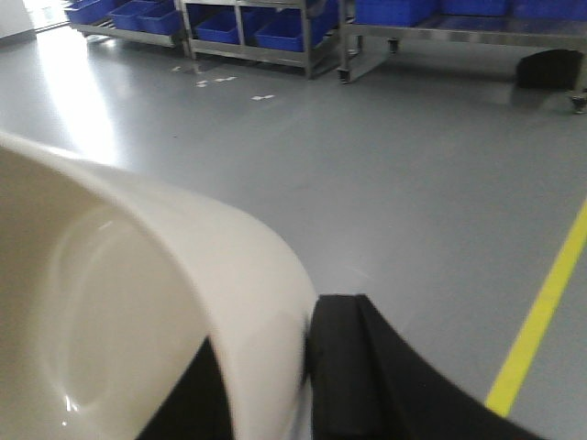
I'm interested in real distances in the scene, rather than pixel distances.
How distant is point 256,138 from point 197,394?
2498 mm

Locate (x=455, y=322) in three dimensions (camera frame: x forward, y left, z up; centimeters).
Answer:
(135.8, -48.4, -35.3)

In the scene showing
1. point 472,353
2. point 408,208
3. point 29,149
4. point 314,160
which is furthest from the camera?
point 314,160

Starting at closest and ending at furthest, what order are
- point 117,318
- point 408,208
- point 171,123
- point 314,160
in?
point 117,318
point 408,208
point 314,160
point 171,123

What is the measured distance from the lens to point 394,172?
2.074 metres

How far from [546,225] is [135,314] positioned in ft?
5.856

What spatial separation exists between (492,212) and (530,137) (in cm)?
66.8

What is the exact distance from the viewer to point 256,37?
333.9 centimetres

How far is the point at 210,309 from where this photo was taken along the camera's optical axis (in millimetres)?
88

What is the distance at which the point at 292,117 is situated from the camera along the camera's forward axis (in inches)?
106.66

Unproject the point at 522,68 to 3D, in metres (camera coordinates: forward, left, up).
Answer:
(2.629, -1.321, 0.783)

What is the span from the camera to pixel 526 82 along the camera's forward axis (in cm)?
264.6

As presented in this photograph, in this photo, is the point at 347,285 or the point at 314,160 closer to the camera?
the point at 347,285

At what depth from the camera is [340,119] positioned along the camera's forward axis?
260.6cm

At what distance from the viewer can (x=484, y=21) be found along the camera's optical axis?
258.4 centimetres

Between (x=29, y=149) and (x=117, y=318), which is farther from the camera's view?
(x=117, y=318)

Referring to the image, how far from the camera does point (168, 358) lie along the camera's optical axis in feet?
0.516

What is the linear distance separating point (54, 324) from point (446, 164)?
208.3 centimetres

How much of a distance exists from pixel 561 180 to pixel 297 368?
2089 mm

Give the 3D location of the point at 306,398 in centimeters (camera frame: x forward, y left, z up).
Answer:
(10.7, -0.3, -4.6)

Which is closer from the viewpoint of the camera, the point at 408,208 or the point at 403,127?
the point at 408,208

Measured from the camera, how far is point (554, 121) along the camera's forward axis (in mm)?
2287

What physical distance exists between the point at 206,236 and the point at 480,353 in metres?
1.338
